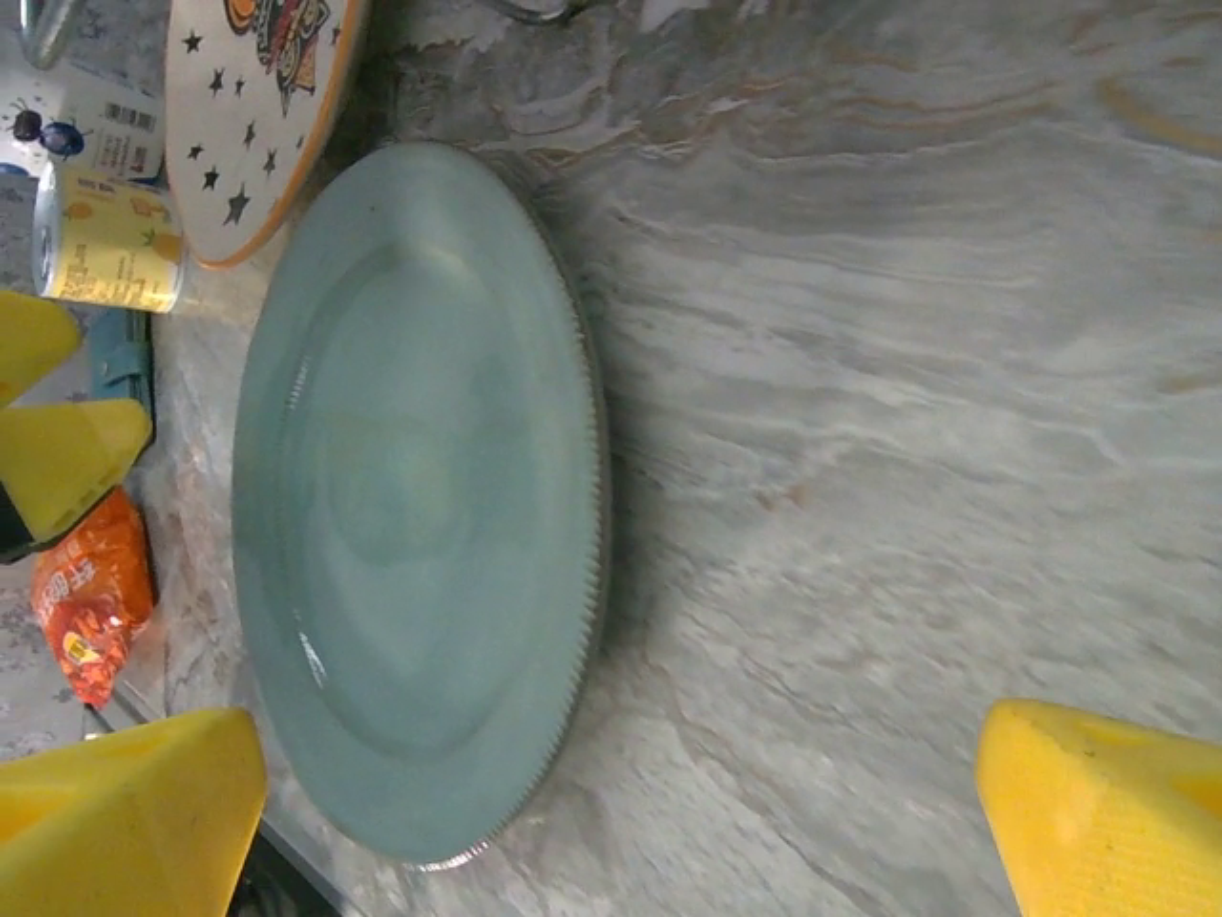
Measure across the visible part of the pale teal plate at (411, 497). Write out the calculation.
True span ≈ 21.0 cm
Opposite edges: (420, 144), (420, 866)
Span in the image = 866 - 144 = 722 px
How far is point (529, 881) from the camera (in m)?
0.212
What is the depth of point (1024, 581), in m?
0.125
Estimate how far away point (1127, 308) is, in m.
0.116
